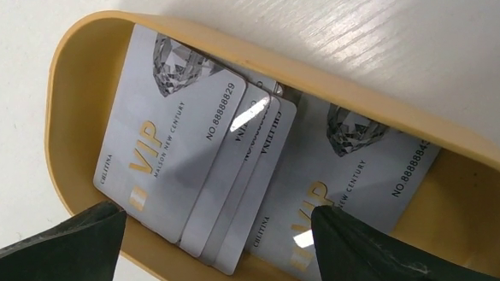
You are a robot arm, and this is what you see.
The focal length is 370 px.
Input: What is the projected distance from the fingertips to the silvery credit card at (179, 95) along the approach direction?
Output: around 44 mm
Input: Should the end effector go left or right so it's aligned with the silvery credit card at (179, 95)?
Output: left
